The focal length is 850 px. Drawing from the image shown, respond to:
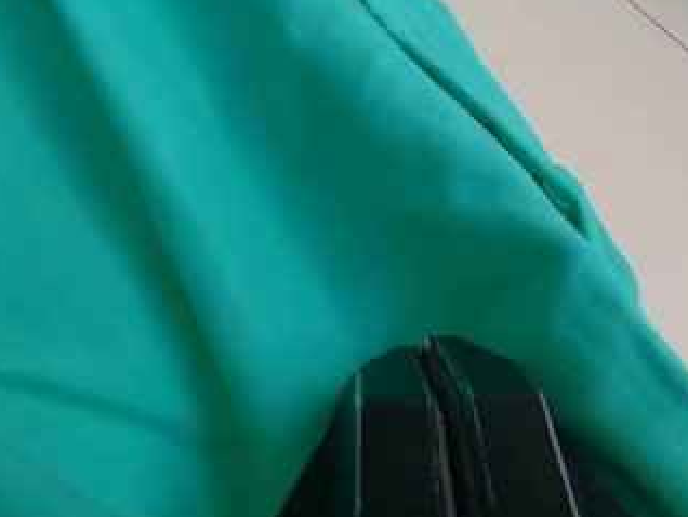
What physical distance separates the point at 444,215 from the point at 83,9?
6.3 cm

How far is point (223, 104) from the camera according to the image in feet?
0.39

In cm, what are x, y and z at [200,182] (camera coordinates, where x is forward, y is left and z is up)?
(10.9, 1.8, 0.9)

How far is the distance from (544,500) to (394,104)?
0.193ft

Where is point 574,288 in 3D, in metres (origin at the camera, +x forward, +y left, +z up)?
(0.088, -0.024, -0.003)

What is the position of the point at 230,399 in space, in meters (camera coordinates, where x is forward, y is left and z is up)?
(0.093, 0.013, -0.016)

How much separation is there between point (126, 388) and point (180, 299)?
0.044 ft

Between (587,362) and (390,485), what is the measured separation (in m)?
0.03

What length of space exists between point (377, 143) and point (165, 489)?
0.05 metres

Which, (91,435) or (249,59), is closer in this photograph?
(91,435)

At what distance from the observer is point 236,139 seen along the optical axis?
0.375 feet

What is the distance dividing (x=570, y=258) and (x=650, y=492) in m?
0.03

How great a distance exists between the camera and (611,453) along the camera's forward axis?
7.8 cm

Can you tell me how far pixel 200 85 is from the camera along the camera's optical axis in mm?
120

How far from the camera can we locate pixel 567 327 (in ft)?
0.28

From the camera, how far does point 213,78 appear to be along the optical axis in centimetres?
12.1

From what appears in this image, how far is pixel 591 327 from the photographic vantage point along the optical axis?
0.09 metres

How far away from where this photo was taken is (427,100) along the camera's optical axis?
0.11 m

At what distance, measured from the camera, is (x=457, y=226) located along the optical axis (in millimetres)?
97

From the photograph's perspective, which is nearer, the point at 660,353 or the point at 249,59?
the point at 660,353
